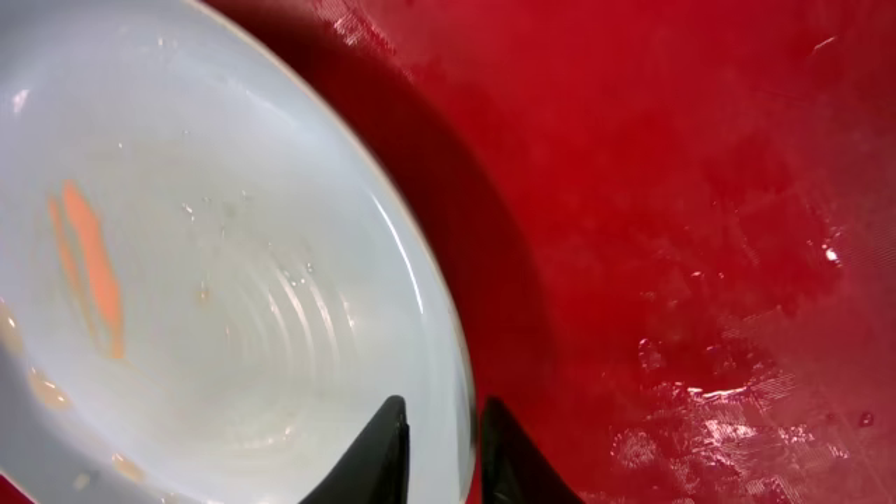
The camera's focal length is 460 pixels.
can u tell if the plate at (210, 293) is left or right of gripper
Left
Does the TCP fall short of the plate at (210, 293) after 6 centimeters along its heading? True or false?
False
